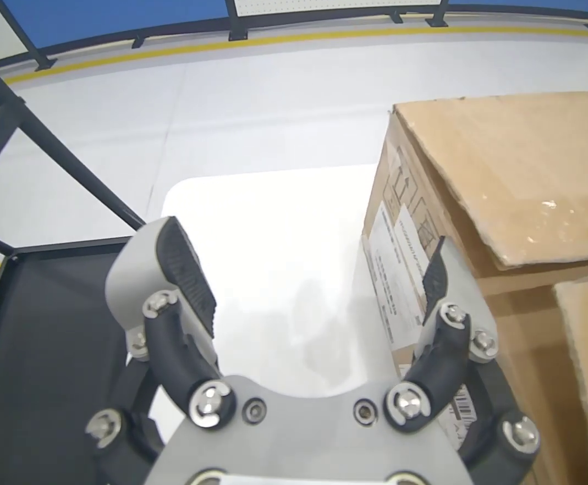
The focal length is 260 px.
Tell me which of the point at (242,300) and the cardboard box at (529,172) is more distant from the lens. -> It would be the point at (242,300).
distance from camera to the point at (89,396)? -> About 47.0 centimeters.
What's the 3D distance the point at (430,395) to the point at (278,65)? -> Approximately 194.4 centimeters.
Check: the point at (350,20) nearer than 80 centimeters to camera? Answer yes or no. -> No.
